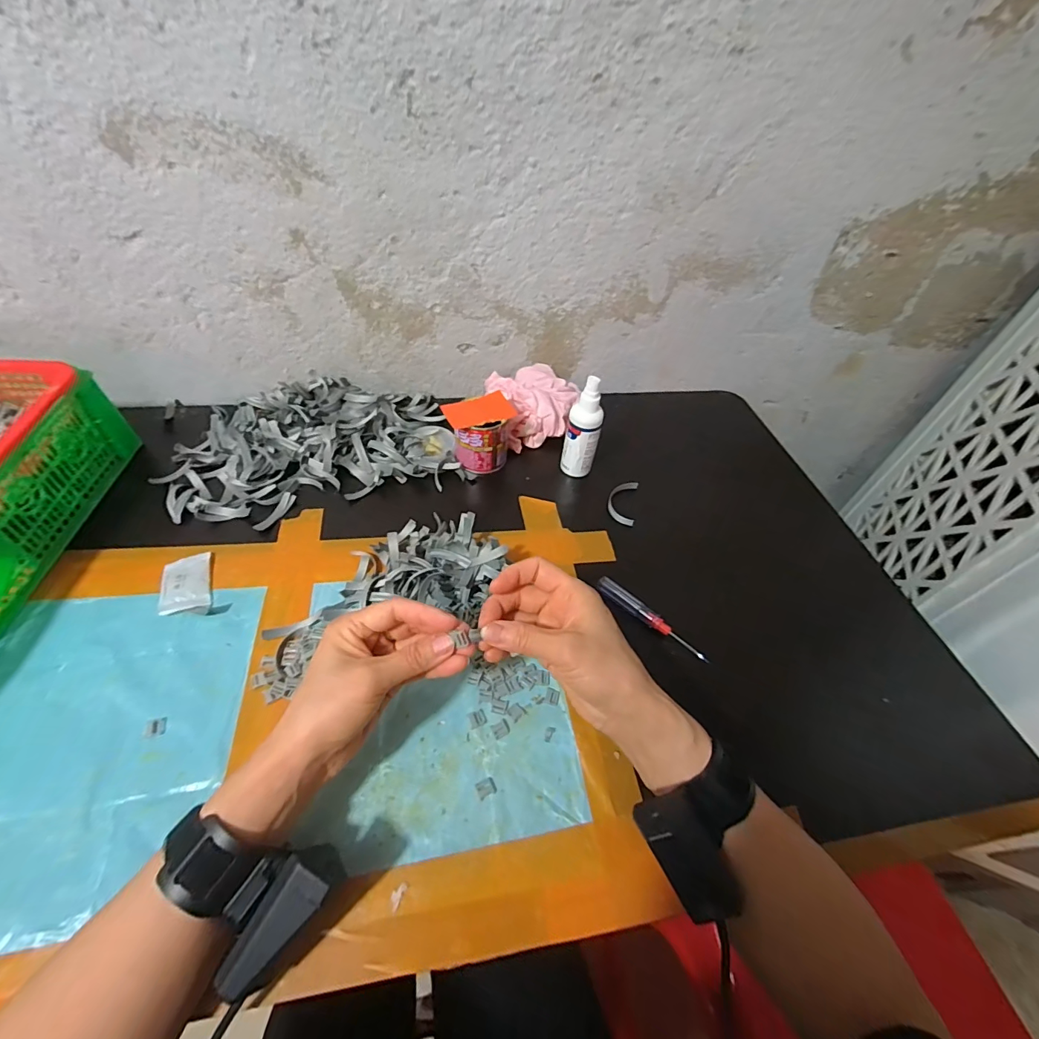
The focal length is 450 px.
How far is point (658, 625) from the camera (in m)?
0.433
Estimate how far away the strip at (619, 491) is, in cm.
54.7
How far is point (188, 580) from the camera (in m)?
0.420
